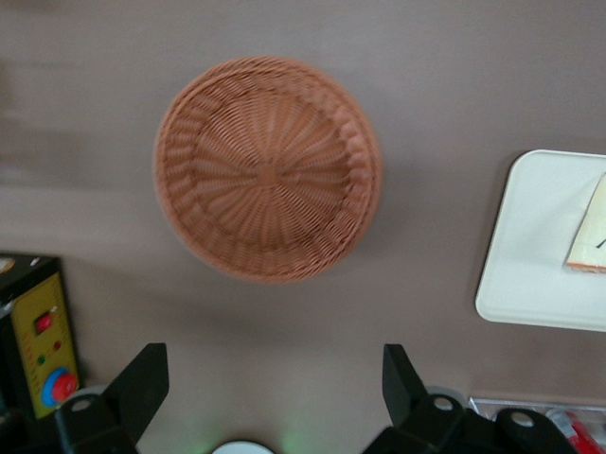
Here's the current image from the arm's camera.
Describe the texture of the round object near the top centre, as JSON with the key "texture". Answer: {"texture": "woven"}
Give the depth of point 467,346 relative to the camera. Answer in a sentence. Answer: From the lens, point 467,346 is about 60.5 centimeters away.
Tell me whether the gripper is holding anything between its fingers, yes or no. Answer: No, it is empty.
Camera-wise, point 285,336 or point 301,26, which is closer? Answer in a sentence. Answer: Of point 285,336 and point 301,26, nearest the camera position is point 301,26.
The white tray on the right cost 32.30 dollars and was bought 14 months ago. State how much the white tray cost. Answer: 32.30 dollars
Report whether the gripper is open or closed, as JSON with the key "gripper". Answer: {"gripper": "open"}
What is the depth value of the tray near 529,275? Answer in a sentence. Answer: In this image, the depth of the tray near 529,275 is roughly 55.3 centimeters.
